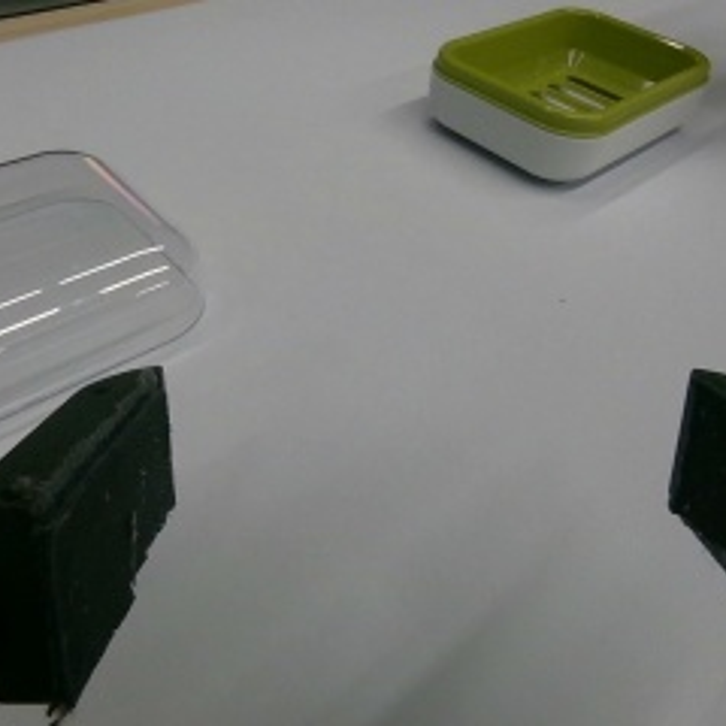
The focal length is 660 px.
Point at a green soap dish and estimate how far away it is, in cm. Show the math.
Position in the image: (564, 86)
Edges: (444, 46), (667, 131)
Apparent span = sqrt((667 - 444)**2 + (131 - 46)**2) = 239 px
Actual span ~ 11.7 cm
Depth = focal length * actual span / apparent span = 660 * 11.7 / 239 = 32.3 cm
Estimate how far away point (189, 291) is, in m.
0.234
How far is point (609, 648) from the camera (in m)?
0.159
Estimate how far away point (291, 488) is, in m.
0.183
